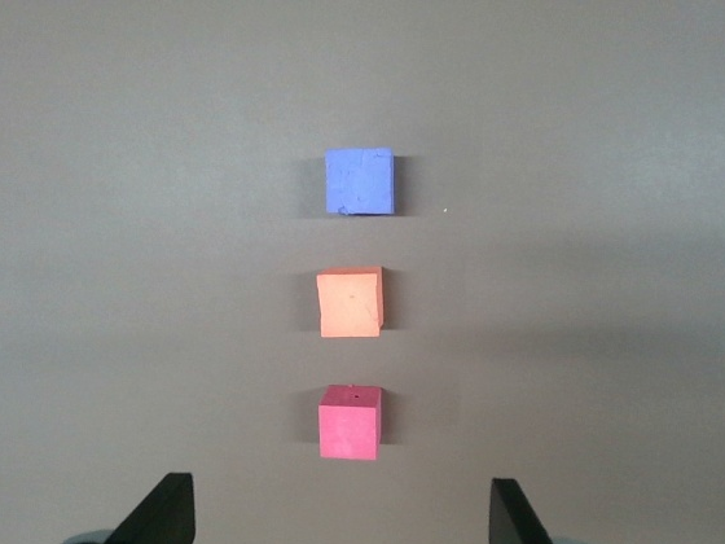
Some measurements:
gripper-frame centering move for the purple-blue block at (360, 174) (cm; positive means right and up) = -0.3, 16.7
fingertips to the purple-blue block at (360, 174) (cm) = 36.0
